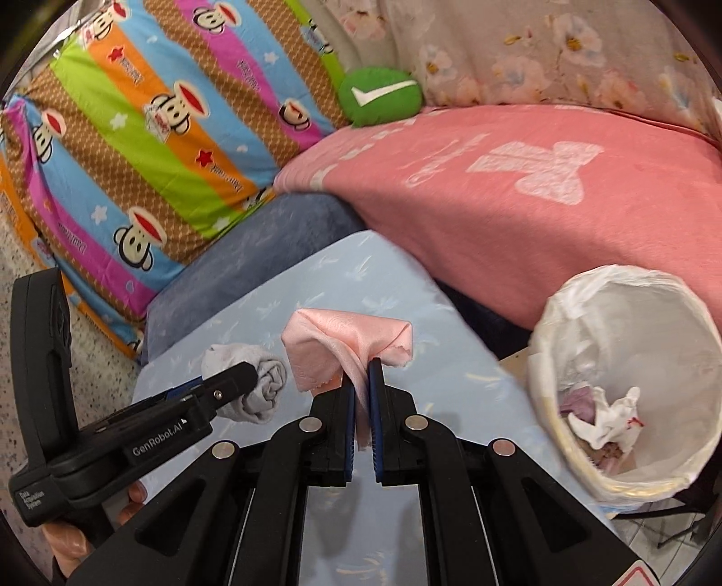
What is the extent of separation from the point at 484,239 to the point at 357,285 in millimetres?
214

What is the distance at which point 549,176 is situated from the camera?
335mm

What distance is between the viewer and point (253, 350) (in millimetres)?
175

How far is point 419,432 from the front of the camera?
0.239 ft

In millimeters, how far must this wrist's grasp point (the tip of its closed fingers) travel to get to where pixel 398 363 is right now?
19

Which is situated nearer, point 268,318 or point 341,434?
point 341,434

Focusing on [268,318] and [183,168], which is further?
[183,168]

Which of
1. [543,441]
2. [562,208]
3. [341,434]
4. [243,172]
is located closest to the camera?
[341,434]

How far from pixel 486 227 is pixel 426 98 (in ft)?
3.156

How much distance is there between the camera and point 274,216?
0.846m

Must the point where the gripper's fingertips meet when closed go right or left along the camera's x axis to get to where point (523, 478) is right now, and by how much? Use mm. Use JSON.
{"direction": "right", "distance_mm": 39}

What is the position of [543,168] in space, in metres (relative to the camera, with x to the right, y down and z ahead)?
(0.302, -0.225, 0.353)

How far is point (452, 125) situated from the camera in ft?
2.204

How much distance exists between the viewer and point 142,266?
0.747 metres

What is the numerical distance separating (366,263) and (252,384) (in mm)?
306

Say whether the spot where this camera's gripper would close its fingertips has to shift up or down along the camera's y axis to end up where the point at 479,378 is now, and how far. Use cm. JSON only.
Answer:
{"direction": "down", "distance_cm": 3.3}

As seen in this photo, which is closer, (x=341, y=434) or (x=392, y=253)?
(x=341, y=434)

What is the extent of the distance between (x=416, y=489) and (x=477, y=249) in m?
0.376

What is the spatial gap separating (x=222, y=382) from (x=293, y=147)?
1.082 metres

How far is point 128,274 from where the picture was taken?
71.4cm

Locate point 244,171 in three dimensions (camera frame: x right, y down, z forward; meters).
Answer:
(-0.436, -0.484, 0.884)

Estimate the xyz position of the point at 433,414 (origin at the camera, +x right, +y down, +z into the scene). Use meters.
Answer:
(0.063, 0.100, 0.231)

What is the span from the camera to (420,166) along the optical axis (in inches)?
20.00

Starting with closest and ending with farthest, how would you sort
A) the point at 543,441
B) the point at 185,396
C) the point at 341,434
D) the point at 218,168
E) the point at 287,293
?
the point at 341,434 < the point at 185,396 < the point at 543,441 < the point at 287,293 < the point at 218,168

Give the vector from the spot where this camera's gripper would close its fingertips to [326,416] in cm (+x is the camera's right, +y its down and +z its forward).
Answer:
(-1.3, 0.0, -4.4)

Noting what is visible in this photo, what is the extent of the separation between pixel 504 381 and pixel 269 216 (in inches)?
34.03

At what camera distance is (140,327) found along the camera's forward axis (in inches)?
32.58
